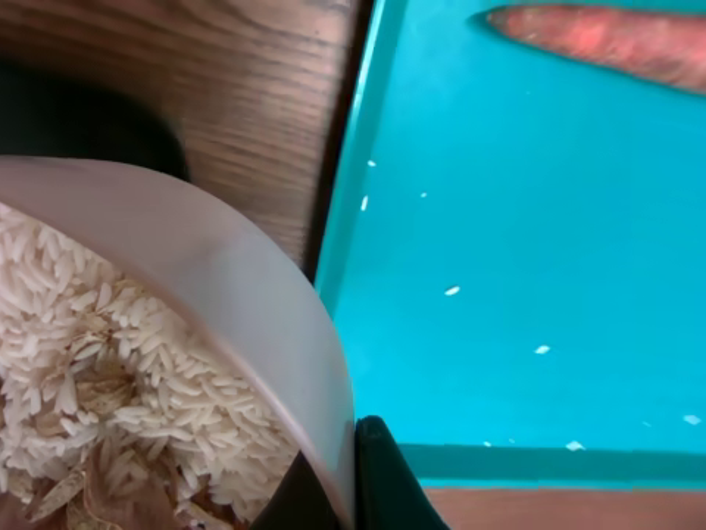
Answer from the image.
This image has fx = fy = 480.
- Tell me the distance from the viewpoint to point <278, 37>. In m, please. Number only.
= 0.165
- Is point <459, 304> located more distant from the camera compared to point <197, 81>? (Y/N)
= Y
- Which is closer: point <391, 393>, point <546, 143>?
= point <546, 143>
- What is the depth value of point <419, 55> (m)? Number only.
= 0.173
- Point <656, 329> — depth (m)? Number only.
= 0.249
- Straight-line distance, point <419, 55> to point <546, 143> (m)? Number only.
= 0.065
